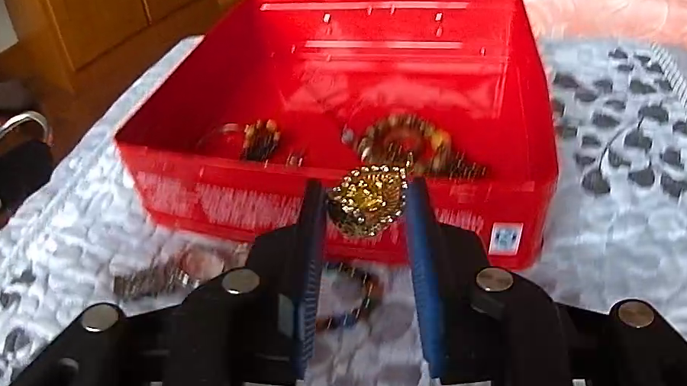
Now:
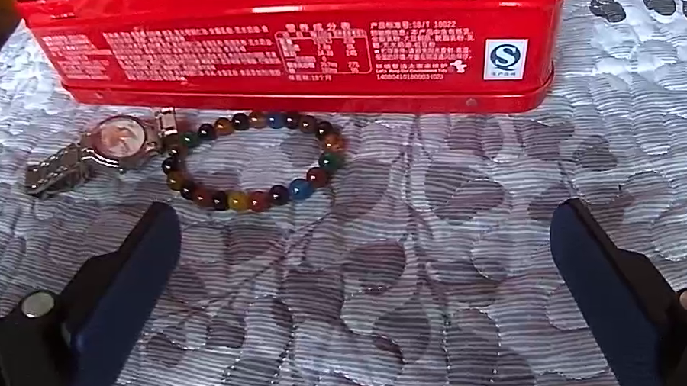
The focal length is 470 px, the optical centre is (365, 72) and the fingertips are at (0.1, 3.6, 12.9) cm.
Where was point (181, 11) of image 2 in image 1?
[263, 181]
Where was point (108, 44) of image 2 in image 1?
[198, 192]
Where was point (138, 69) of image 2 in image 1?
[220, 215]
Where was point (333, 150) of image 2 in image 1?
[373, 294]
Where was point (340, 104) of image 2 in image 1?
[379, 256]
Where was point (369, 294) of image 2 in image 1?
out of view
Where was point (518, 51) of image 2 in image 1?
[516, 233]
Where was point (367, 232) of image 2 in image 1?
[395, 354]
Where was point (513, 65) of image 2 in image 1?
[511, 242]
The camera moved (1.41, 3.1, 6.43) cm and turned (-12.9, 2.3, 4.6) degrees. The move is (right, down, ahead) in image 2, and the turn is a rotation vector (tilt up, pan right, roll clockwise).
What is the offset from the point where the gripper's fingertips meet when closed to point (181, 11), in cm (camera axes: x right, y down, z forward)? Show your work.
In image 1: (263, 181)
Lens distortion: too large to triangulate
Depth ≈ 16.6 cm
Right of the camera ≈ -6.9 cm
Down from the camera ≈ -2.3 cm
From the fingertips = (right, down, depth) - fingertips = (-6.9, -2.3, 16.6) - (0.1, 3.6, 12.9) = (-7.0, -5.9, 3.7) cm
Between the fingers? no
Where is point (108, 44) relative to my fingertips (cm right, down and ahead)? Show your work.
In image 1: (198, 192)
Lens distortion: too large to triangulate
Depth ≈ 18.5 cm
Right of the camera ≈ -11.3 cm
Down from the camera ≈ -1.2 cm
From the fingertips = (right, down, depth) - fingertips = (-11.3, -1.2, 18.5) - (0.1, 3.6, 12.9) = (-11.4, -4.8, 5.6) cm
Between the fingers? no
